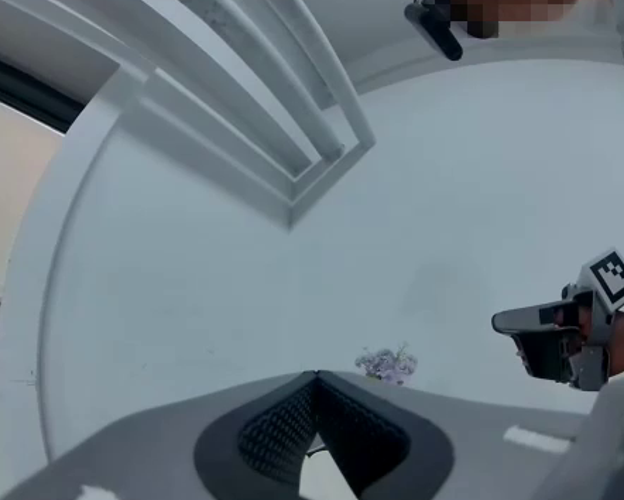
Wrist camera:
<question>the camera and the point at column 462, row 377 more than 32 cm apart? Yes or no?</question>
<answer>Yes</answer>
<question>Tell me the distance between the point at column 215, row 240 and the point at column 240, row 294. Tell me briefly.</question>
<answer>roughly 24.4 cm</answer>
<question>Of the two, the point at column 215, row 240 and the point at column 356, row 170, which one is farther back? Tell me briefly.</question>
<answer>The point at column 356, row 170 is more distant.</answer>
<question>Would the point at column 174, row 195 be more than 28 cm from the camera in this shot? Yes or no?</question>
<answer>Yes</answer>
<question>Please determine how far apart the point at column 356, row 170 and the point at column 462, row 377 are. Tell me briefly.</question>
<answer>I'd say 107.0 cm.</answer>
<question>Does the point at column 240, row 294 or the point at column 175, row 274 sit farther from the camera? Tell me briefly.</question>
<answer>The more distant is the point at column 240, row 294.</answer>
